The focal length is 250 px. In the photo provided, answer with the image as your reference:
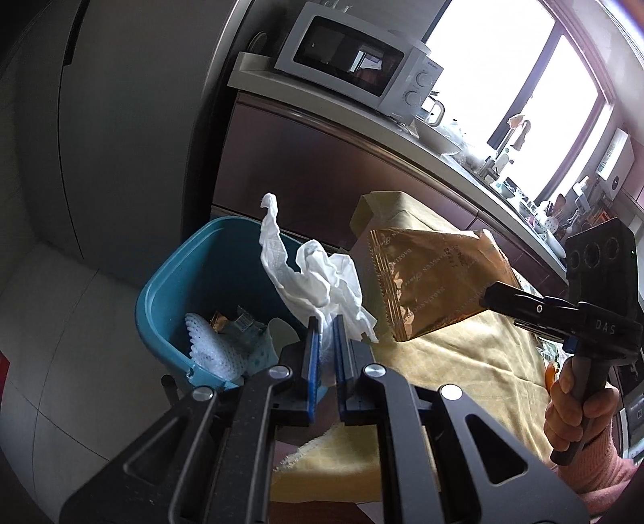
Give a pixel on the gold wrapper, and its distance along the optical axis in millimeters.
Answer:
(438, 282), 168 millimeters

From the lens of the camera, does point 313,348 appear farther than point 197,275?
No

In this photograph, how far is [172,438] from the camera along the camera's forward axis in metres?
0.05

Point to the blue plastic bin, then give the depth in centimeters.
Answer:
(169, 298), 22.0 centimeters

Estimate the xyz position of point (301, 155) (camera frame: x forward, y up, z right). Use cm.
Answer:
(53.1, 24.1, -5.4)

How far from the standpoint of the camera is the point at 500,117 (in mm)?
948

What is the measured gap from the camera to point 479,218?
634 mm

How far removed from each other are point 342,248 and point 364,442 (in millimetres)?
599

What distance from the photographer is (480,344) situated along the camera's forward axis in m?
0.23

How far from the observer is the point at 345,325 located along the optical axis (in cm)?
12.3

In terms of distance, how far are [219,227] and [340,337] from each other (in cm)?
22.8

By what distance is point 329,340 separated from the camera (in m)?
0.11

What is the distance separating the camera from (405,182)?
0.57 metres

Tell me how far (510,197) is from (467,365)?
136.4 centimetres

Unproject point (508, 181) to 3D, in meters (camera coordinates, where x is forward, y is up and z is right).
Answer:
(1.143, 0.477, 1.114)

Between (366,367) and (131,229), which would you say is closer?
(366,367)

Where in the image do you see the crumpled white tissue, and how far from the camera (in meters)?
(317,278), 0.126 meters

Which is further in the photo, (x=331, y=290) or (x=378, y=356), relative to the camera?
(x=378, y=356)

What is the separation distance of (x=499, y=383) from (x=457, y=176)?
51.9 cm

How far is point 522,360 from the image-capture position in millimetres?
258
